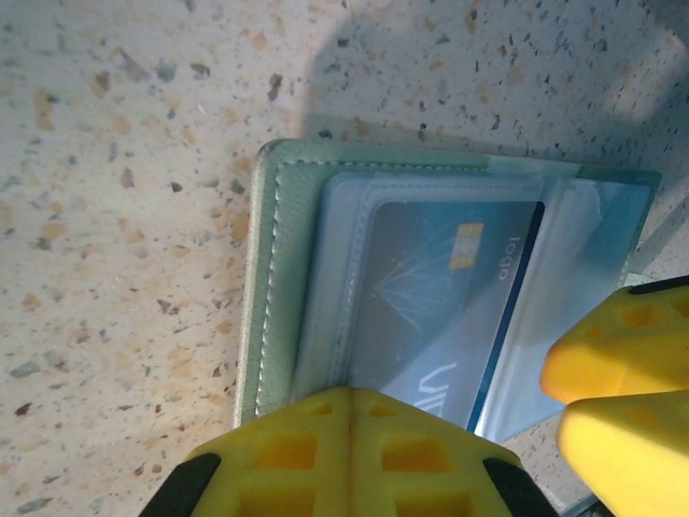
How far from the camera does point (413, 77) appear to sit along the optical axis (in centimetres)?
8.4

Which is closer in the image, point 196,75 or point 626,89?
point 196,75

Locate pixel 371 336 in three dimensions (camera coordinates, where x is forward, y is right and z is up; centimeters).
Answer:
(9.3, 0.6, -1.7)

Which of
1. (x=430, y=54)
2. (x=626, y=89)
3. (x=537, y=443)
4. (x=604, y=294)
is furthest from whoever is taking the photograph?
(x=537, y=443)

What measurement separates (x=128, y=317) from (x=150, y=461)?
3.2cm

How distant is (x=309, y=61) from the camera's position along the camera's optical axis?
0.071 meters

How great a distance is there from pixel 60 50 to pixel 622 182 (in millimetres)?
153

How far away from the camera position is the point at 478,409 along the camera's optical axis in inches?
5.16

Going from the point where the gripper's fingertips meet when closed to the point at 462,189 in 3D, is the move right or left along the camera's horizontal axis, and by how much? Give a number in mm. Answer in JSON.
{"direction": "right", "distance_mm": 26}

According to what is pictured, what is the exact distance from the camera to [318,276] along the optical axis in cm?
8.0

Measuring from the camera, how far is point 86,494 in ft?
0.250

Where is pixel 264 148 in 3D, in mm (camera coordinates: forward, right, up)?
(71, -14, 19)

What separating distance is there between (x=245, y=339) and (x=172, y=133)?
0.038m

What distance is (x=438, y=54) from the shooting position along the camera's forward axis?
0.281 ft

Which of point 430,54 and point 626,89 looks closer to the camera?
point 430,54

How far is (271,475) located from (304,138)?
55 mm

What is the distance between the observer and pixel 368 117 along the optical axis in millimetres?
82

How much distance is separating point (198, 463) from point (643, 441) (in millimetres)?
82

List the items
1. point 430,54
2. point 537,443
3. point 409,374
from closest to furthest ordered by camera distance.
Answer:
point 430,54 < point 409,374 < point 537,443

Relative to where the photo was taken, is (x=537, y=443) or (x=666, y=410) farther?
(x=537, y=443)

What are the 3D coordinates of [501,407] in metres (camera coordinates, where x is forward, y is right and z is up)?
(0.139, 0.052, -0.050)

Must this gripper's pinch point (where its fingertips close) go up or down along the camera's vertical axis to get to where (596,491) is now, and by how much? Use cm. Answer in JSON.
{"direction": "down", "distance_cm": 1.7}

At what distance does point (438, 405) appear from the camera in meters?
0.118

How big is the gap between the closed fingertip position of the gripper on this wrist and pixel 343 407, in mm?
14

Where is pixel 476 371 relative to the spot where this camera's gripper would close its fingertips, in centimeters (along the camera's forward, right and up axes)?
(3.0, 3.8, 0.1)

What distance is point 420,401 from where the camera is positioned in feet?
0.367
